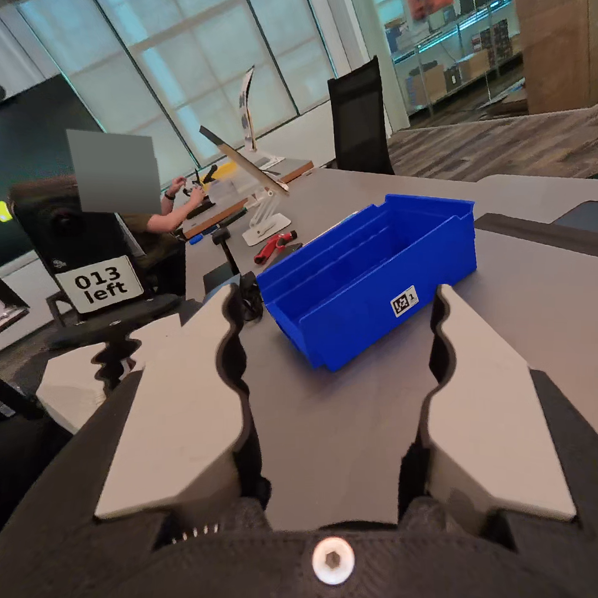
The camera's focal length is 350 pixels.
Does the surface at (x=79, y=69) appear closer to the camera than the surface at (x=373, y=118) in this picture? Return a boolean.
false

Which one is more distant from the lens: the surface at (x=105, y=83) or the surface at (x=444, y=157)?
the surface at (x=105, y=83)

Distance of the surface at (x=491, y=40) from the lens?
4.43 metres

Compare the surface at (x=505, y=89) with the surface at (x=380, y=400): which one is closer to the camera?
the surface at (x=380, y=400)

